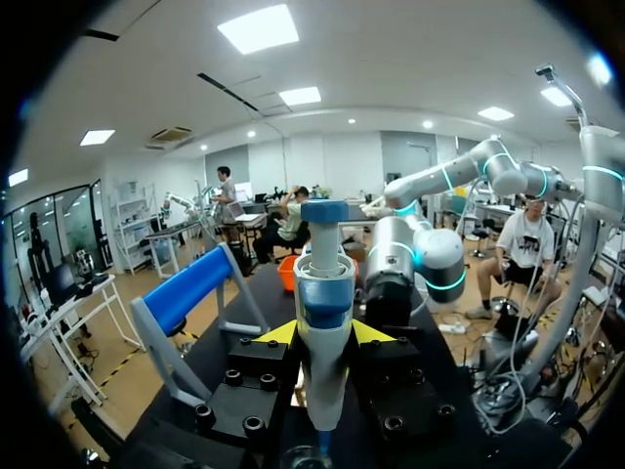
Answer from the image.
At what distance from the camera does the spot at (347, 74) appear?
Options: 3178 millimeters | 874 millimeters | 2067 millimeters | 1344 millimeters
2067 millimeters
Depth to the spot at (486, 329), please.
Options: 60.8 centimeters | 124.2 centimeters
124.2 centimeters
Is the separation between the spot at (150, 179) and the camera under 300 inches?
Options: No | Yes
Yes
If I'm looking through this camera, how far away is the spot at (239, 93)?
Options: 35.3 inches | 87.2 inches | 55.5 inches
87.2 inches
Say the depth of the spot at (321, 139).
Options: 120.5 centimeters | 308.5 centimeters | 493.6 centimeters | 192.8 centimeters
493.6 centimeters
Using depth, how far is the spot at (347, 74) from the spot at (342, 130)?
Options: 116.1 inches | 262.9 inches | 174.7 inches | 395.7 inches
116.1 inches
